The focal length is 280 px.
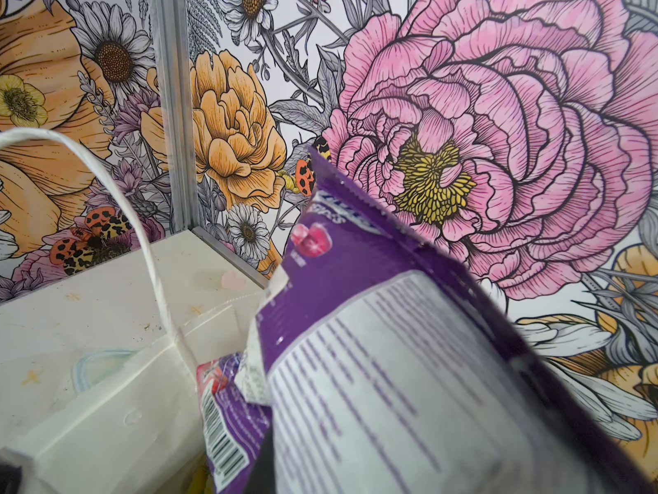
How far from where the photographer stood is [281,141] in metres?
0.450

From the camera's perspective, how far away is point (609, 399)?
0.324m

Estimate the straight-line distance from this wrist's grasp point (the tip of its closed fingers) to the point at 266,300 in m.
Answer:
0.043

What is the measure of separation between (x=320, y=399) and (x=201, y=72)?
0.586m

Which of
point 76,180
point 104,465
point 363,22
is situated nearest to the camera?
point 104,465

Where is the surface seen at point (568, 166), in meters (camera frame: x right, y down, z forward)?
(0.220, -0.069, 0.279)

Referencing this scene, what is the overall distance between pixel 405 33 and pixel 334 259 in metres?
0.330

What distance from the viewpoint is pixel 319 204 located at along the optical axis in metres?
0.092

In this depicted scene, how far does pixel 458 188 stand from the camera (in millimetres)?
335

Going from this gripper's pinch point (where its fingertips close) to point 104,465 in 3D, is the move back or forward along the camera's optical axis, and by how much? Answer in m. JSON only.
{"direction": "forward", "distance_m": 0.031}

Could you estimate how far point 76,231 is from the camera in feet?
1.592

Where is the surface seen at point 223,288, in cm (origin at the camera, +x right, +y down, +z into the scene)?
(-20.9, 7.7, 52.5)

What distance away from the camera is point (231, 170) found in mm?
544

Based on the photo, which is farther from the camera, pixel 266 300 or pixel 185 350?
pixel 185 350

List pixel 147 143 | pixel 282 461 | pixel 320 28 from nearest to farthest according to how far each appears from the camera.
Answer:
1. pixel 282 461
2. pixel 320 28
3. pixel 147 143

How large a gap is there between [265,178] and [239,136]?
86mm

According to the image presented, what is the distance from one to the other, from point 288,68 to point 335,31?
0.083 metres

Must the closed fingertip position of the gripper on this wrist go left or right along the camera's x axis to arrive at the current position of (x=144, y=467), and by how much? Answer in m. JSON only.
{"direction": "left", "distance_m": 0.093}

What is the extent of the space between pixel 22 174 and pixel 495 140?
0.641 meters

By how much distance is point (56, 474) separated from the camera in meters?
0.108

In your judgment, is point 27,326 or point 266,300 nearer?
point 266,300

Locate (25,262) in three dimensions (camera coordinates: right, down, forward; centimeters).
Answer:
(-52.5, 2.3, 43.7)

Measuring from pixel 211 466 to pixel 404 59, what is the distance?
37.2cm

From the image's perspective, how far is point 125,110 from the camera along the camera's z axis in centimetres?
47.2

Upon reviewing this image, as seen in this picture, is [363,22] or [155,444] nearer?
[155,444]

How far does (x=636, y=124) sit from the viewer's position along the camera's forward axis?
25.0 centimetres

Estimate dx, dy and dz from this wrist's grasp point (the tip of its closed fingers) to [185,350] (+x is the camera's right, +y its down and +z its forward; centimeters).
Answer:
(-7.2, -0.1, 5.5)
